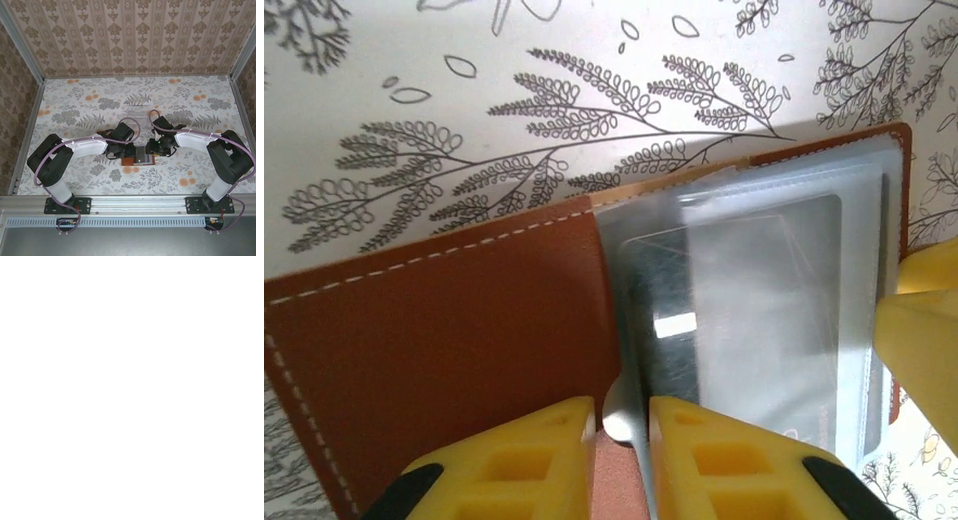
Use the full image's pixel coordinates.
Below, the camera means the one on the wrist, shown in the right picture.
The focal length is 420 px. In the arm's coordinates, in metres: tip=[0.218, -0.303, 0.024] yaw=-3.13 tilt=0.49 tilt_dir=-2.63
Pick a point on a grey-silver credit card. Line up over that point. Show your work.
Grey-silver credit card: pixel (666, 326)
Spot straight below the gripper: (621, 412)
Gap right in the image ≈ 0.011 m
Gap up in the image ≈ 0.019 m
Image right, in the arm's axes = (cos(yaw), sin(yaw)) = (cos(-3.13), sin(-3.13)) = (-1.000, -0.012)
Image up, in the arm's axes = (-sin(yaw), cos(yaw)) = (0.012, -1.000)
Move = gap right × image right + gap up × image up = 0.011 × (-1.000, -0.012) + 0.019 × (0.012, -1.000) = (-0.011, -0.019) m
Target = tip + move = (0.218, -0.303) + (-0.011, -0.019) = (0.207, -0.322) m
Length of the move = √((-0.011)² + (-0.019)²) = 0.022 m
Already lined up (within 0.02 m)? 0.022 ≥ 0.02, so no
